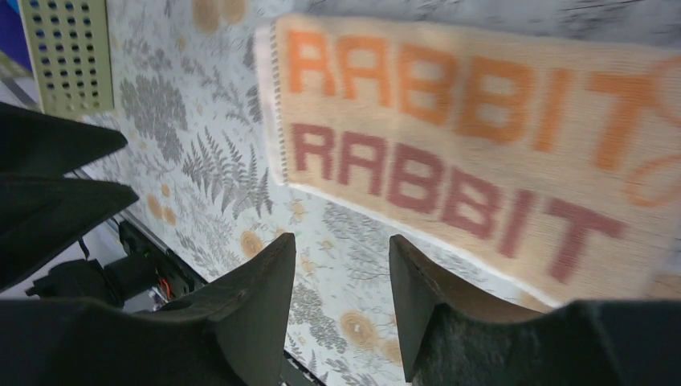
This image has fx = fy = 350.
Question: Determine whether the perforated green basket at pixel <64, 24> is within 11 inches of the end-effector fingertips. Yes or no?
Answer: No

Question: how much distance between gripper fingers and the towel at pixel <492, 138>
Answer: 10.0 centimeters

